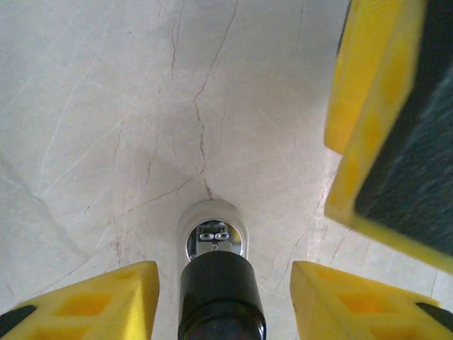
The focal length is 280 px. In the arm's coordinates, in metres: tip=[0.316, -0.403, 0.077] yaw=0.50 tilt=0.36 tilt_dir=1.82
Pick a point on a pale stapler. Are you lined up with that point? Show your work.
Pale stapler: pixel (212, 237)
Going straight down, the gripper lands at: (224, 276)
Offset right in the picture: about -0.002 m
Offset up in the picture: about 0.000 m
Picture right, in the arm's axes = (cos(yaw), sin(yaw)) = (cos(0.50), sin(0.50)) = (0.878, 0.479)
Picture up, in the arm's axes = (-sin(yaw), cos(yaw)) = (-0.479, 0.878)
Move = offset right * picture right + offset up * picture up = -0.002 * (0.878, 0.479) + 0.000 * (-0.479, 0.878) = (-0.002, -0.001) m
New position = tip + move = (0.316, -0.403) + (-0.002, -0.001) = (0.314, -0.404) m
Distance to move = sqrt((-0.002)^2 + (-0.001)^2) = 0.002 m
Lined up (within 0.02 m)? 0.002 < 0.02, so yes
